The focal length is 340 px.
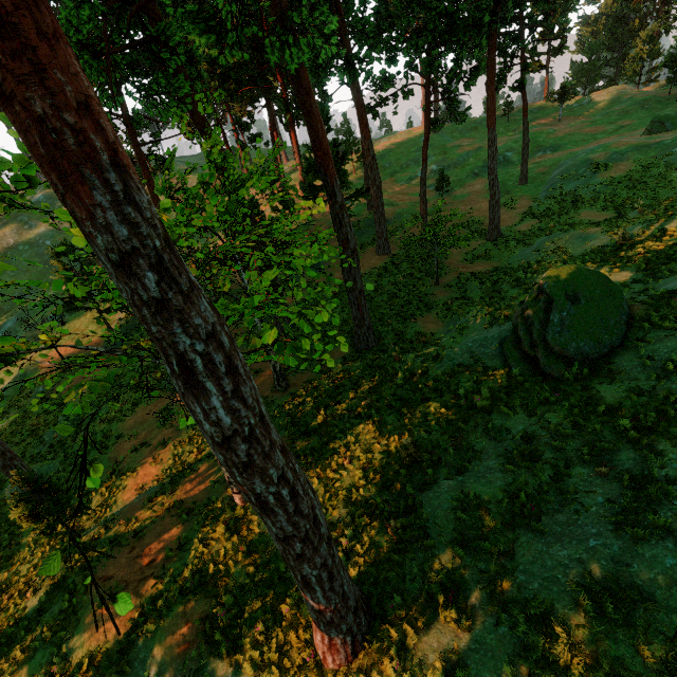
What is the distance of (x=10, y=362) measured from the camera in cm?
636

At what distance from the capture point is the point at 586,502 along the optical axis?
666 centimetres

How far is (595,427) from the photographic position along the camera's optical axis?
785 centimetres

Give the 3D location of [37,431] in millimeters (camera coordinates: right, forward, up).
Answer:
(-21268, 23922, -6541)

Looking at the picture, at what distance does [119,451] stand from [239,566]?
1200 cm

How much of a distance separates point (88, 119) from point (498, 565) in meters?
9.19

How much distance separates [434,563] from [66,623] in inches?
425

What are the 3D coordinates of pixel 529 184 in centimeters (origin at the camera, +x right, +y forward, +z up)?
(1955, 3466, 1576)

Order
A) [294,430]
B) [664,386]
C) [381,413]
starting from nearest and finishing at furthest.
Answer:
[664,386], [381,413], [294,430]

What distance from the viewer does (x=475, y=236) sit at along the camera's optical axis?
2877 cm

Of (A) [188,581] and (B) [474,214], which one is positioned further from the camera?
(B) [474,214]

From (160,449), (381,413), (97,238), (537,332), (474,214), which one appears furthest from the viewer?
(474,214)

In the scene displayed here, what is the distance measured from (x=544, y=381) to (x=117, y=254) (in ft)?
37.0

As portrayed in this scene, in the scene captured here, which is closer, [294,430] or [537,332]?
[537,332]

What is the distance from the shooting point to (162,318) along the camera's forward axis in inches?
130

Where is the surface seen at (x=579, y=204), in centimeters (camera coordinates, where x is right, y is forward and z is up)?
(1865, 2623, 1037)

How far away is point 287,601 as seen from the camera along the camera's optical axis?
7.94m

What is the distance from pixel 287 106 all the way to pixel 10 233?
5383 cm

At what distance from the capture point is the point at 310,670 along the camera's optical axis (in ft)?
22.6

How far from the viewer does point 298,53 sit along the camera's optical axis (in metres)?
10.3

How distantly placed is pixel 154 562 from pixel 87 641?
2.17m

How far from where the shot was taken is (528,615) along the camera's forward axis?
571cm

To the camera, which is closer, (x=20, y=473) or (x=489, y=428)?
(x=489, y=428)
